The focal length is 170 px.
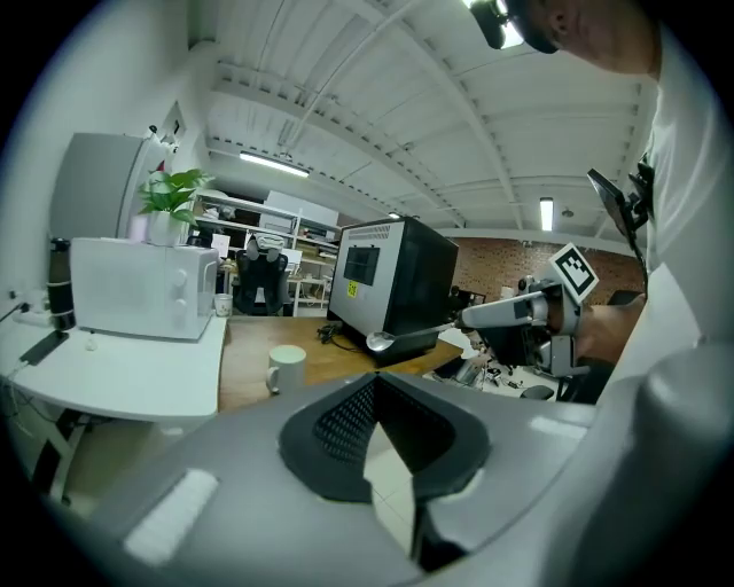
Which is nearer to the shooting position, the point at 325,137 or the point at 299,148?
the point at 325,137

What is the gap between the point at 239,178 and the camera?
287.9 cm

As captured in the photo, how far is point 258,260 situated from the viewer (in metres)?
1.52

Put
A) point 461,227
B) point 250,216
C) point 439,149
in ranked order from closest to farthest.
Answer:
point 439,149, point 250,216, point 461,227

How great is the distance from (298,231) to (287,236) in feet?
0.87

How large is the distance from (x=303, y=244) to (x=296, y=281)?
131.5 cm

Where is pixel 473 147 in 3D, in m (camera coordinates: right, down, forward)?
(1.383, -1.972, 1.730)

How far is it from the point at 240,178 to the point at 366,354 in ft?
15.11

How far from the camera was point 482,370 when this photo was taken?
1.71m

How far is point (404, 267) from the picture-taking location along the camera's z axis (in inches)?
20.20

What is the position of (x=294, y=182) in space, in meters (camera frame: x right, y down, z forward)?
(-1.776, -2.547, 3.430)

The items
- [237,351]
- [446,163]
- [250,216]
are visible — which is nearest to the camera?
[237,351]

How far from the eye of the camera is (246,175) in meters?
2.89

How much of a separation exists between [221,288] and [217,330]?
2.46 metres

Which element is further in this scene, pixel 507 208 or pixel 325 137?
pixel 507 208

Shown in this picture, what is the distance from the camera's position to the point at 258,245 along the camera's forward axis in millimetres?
1447

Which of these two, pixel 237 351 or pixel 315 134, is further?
pixel 315 134

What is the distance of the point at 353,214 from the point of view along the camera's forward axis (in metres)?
4.56

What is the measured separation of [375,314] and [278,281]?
158.8 centimetres

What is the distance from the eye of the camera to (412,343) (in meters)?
0.63

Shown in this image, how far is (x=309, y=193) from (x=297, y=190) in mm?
285

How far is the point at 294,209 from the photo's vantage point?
393.7 centimetres

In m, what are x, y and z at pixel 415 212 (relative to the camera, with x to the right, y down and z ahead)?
(1.232, -2.201, 4.435)
